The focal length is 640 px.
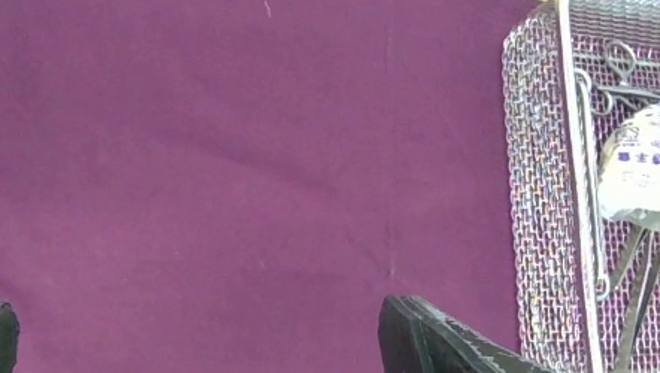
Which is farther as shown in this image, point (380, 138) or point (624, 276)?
point (624, 276)

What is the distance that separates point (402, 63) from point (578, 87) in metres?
0.10

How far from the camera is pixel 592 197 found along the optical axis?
0.36 m

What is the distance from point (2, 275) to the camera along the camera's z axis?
0.979 feet

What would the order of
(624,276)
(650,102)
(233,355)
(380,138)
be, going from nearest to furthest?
(233,355), (380,138), (624,276), (650,102)

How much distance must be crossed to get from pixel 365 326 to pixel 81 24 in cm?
22.9

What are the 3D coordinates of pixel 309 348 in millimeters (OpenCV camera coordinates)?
(-12, 89, 351)

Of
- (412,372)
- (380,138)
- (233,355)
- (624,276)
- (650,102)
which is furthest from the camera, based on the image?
(650,102)

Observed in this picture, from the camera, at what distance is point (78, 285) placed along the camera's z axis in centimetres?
31.1

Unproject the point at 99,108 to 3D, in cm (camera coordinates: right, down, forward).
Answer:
(-12.4, -4.2, 33.2)

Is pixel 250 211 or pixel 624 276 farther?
pixel 624 276

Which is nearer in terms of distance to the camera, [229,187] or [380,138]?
[229,187]

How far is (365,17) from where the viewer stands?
40.3cm

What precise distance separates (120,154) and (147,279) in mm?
68

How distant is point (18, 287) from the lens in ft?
0.98

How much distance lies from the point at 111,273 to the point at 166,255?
0.099ft

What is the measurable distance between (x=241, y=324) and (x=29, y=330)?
0.356 ft

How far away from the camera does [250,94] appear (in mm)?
366

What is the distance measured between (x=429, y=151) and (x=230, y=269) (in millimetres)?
144

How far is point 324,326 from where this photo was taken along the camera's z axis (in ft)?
1.17

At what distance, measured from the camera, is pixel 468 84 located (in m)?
0.42

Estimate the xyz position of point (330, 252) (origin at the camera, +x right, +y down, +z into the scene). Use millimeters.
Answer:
(-1, 38, 366)

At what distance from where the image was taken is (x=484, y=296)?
1.305ft
